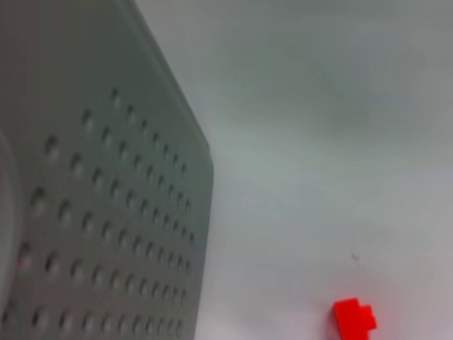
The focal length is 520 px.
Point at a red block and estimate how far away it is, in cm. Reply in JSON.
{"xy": [354, 318], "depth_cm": 19.7}
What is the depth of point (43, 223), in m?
0.099
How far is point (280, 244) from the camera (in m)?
0.223
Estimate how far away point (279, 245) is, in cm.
22.3
